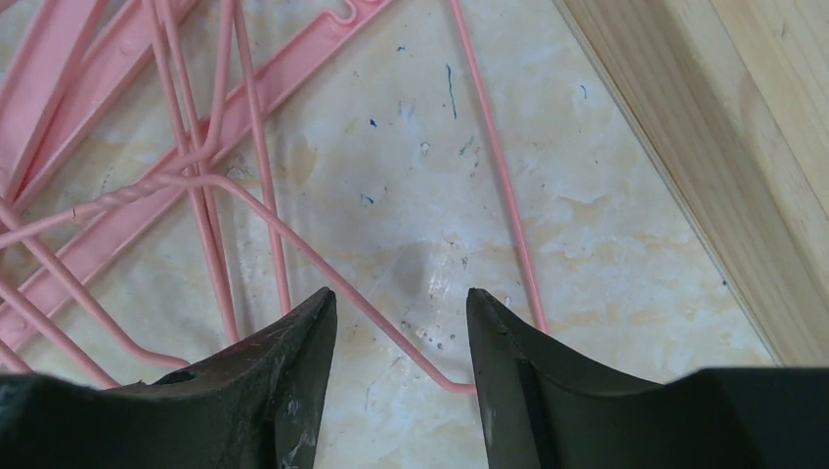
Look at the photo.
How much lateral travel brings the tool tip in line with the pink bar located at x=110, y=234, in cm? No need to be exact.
left 12

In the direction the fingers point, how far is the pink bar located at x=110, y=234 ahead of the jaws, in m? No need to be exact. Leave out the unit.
0.03

